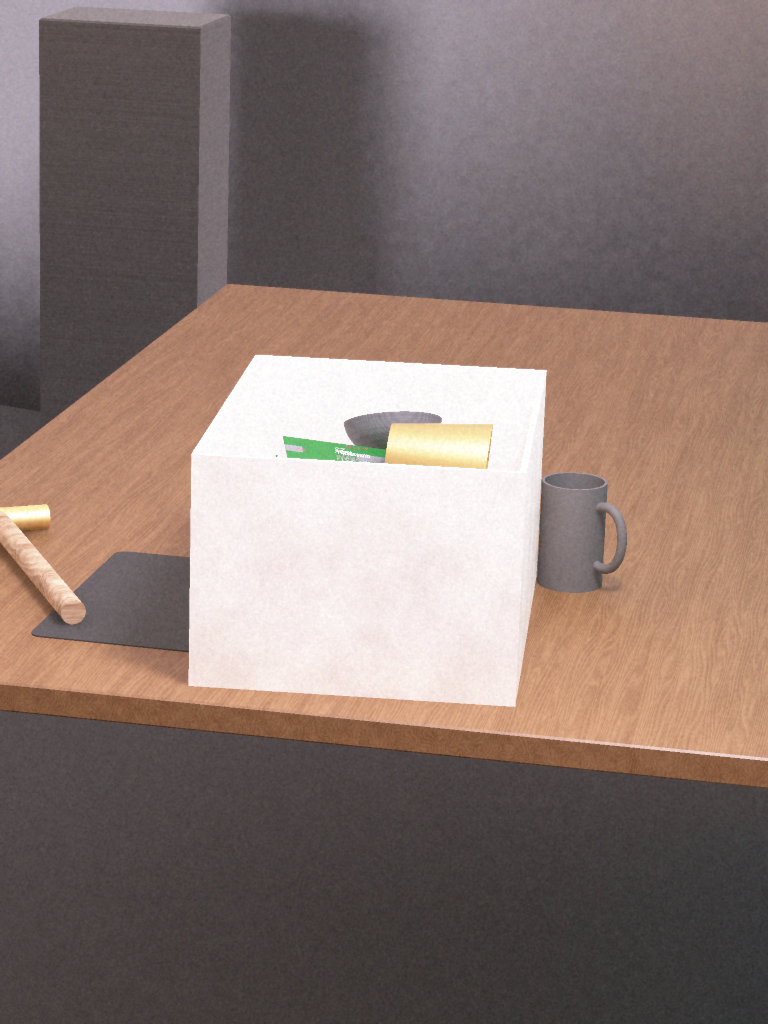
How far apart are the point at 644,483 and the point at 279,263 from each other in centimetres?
297.9

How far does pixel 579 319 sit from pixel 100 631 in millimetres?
1591

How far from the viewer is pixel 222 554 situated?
8.343 feet

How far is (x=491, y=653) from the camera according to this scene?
2.543m

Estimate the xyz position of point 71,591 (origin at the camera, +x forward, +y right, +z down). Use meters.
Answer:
(2.757, -0.306, 0.078)

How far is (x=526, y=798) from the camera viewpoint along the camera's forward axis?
4.376 metres

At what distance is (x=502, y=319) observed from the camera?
413.4 cm

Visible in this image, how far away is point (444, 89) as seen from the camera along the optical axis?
5.888m

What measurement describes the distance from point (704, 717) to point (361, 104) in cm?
362.0

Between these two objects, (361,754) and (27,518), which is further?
(361,754)

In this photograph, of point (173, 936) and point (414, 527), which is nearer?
point (414, 527)

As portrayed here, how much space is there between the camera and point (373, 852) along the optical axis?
13.629 feet

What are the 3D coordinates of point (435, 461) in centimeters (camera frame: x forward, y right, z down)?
(268.0, 4.9, -4.8)

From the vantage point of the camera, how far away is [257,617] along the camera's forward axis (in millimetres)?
2556

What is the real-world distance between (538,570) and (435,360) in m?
1.001

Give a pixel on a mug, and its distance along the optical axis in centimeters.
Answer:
(576, 533), 286.7 centimeters

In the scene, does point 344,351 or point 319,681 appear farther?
point 344,351

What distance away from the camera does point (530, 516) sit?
2.661 meters
